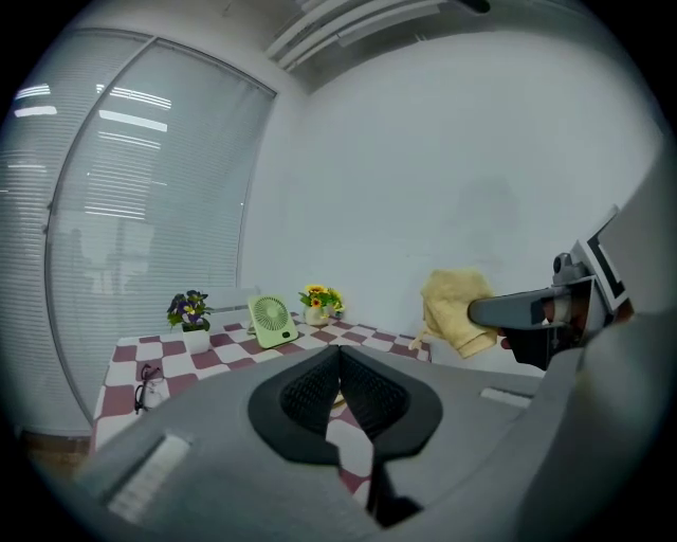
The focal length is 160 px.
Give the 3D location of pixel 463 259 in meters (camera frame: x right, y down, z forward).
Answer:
(0.427, -0.032, 0.459)

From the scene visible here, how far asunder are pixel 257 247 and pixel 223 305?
403mm

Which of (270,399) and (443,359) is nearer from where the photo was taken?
(270,399)

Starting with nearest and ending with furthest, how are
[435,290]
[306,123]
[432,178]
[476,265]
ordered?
[435,290]
[476,265]
[432,178]
[306,123]

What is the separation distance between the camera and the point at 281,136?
0.963m

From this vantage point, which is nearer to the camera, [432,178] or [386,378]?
[386,378]

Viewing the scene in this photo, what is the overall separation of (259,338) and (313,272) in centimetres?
48.9

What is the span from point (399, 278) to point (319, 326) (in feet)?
1.189

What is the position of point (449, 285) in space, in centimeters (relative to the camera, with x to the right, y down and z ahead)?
(12.3, 1.8, 15.6)

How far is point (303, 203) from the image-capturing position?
36.13 inches

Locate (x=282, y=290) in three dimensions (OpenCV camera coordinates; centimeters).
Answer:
(-35.1, 13.6, 98.3)

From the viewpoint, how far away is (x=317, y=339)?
1.634ft

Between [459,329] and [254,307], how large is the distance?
0.477 m

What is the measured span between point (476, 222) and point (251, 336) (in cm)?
83.6

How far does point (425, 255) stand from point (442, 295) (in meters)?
0.434

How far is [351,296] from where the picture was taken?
0.701 meters

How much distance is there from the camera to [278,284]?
1.012 metres

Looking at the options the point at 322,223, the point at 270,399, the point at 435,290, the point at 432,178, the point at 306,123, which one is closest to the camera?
the point at 270,399

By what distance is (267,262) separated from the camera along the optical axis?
3.282 ft

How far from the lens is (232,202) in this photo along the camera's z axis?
0.794m

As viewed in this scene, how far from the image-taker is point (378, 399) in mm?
63

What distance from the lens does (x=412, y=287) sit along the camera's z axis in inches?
21.98

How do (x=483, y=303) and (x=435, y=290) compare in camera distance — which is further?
(x=435, y=290)
